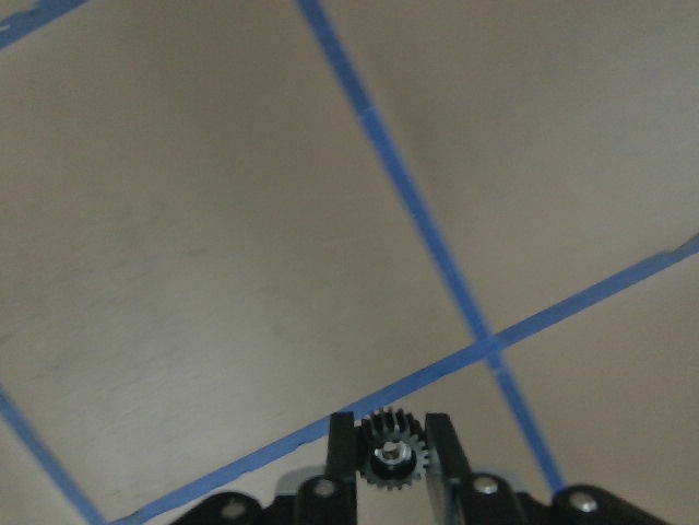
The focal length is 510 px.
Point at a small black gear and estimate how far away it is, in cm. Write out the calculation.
Position in the image: (391, 448)
Endpoints: (393, 411), (393, 487)
Size in the image = 487 - 411 = 76 px
Actual size ≈ 2.2 cm
Depth = focal length * actual size / size in the image = 510 * 2.2 / 76 = 14.8 cm
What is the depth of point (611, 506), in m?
0.10
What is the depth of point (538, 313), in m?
0.27
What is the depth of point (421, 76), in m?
0.24
